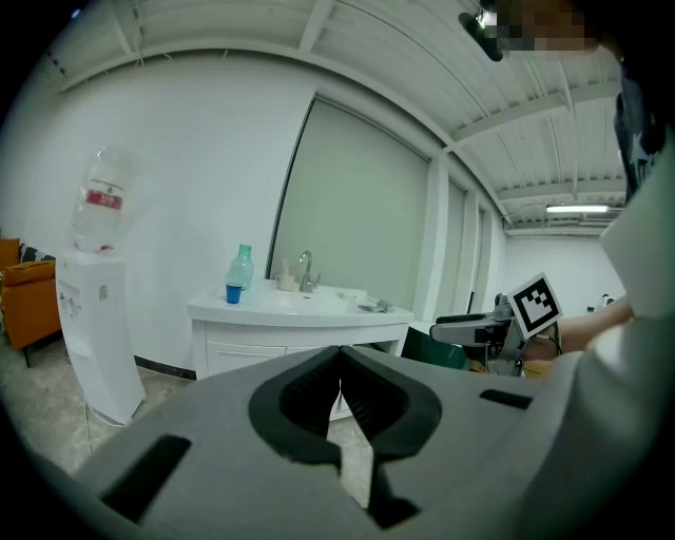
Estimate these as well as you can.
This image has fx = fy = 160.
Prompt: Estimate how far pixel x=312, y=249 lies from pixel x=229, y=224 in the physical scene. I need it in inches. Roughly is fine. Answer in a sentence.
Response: The actual distance between pixel x=229, y=224 and pixel x=312, y=249 is close to 24 inches.

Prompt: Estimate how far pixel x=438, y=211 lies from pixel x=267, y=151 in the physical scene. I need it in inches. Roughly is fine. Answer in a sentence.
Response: The actual distance between pixel x=267, y=151 and pixel x=438, y=211 is close to 72 inches.

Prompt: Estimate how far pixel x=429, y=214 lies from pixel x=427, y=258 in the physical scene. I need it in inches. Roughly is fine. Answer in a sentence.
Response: The actual distance between pixel x=427, y=258 and pixel x=429, y=214 is close to 22 inches.

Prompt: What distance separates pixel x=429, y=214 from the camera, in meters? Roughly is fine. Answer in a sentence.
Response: From where the picture was taken, pixel x=429, y=214 is about 1.73 meters away.

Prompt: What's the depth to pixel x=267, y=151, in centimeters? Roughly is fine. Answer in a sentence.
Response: The camera is separated from pixel x=267, y=151 by 87 centimeters.

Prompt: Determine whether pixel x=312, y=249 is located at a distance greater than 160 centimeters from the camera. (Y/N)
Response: N.

